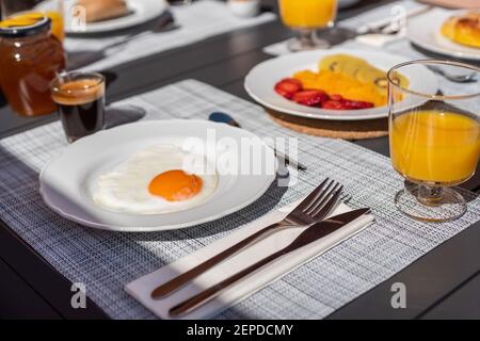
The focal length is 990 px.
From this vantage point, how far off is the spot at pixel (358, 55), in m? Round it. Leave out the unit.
1.22
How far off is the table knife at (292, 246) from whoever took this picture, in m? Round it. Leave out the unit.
0.85
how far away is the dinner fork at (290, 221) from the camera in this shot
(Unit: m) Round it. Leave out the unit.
0.88
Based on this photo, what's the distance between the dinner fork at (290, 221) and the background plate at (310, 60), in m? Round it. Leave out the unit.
0.38
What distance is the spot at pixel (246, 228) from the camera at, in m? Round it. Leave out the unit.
0.89
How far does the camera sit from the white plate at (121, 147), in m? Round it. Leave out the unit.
1.02
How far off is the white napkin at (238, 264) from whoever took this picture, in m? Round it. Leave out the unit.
0.83
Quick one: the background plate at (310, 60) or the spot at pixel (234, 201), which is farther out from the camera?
background plate at (310, 60)
